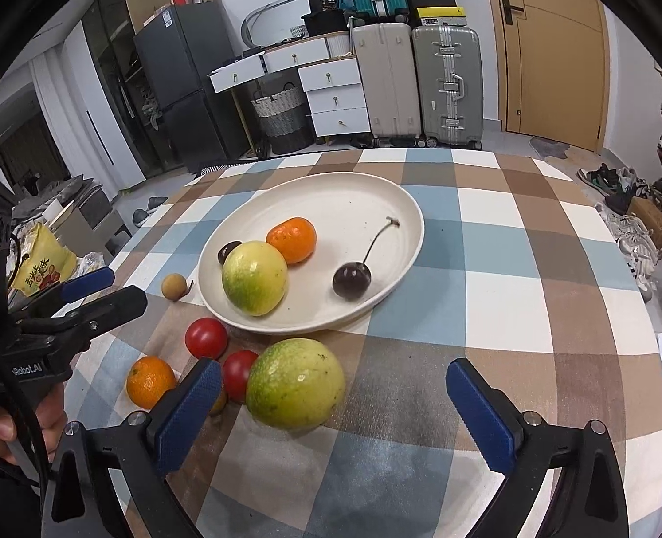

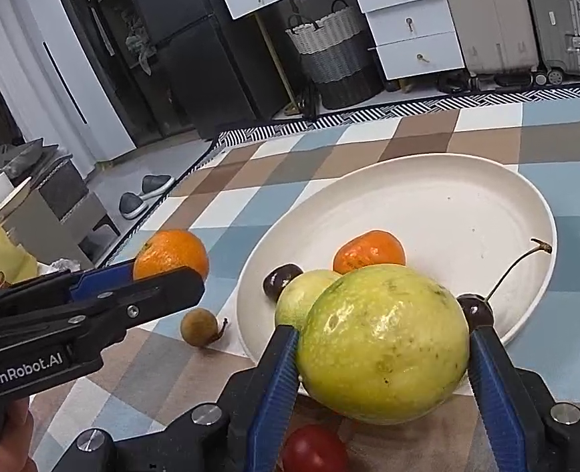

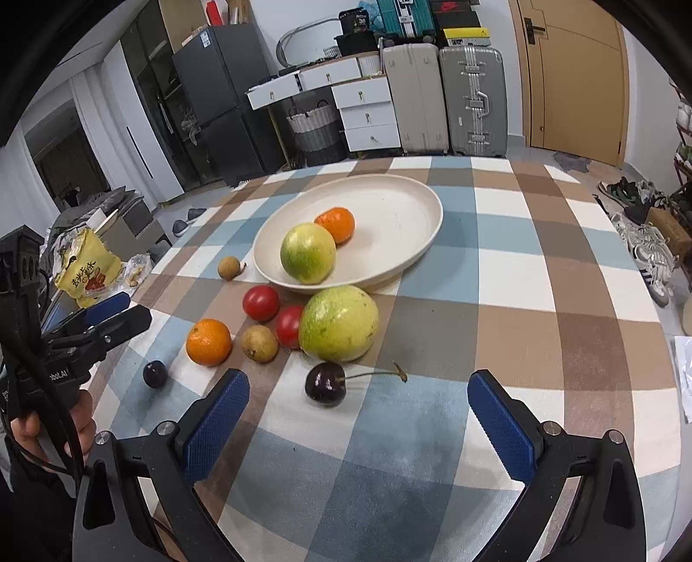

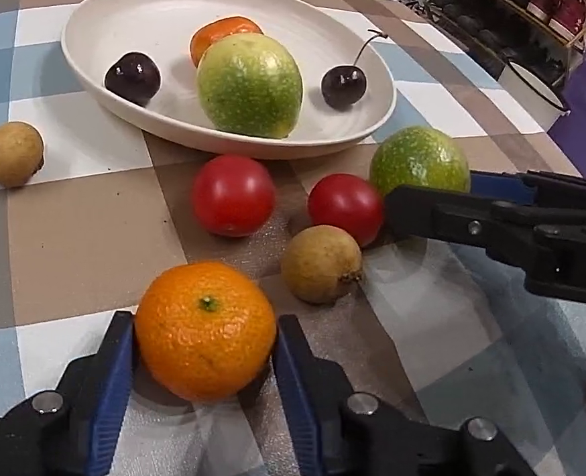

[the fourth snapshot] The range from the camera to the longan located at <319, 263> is 16.0cm.
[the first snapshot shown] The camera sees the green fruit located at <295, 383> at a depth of 12.1cm.
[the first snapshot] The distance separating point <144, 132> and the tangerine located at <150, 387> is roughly 368.9cm.
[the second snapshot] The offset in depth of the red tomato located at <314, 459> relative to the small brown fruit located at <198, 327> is -12.4cm.
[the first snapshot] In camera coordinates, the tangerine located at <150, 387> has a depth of 15.8cm.
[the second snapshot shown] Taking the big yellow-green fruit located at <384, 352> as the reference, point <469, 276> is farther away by 13.1cm.
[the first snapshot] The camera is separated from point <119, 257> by 39.4cm.
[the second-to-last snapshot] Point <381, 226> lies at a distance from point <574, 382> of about 25.0cm.
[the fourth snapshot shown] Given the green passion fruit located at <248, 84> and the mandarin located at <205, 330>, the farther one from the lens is the green passion fruit.
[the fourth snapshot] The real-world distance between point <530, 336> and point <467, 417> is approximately 7.7cm.
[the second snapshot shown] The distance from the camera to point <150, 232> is 53.7cm.
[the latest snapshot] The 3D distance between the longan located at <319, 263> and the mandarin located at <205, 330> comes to 6.0cm.
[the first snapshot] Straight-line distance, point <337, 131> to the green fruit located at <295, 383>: 221.7cm.
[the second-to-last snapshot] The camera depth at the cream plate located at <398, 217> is 30.1cm.
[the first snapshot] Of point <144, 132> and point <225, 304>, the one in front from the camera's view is point <225, 304>.
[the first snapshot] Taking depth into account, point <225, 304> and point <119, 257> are 35.4cm apart.
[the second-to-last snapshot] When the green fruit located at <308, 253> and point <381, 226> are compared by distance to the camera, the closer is the green fruit located at <308, 253>.
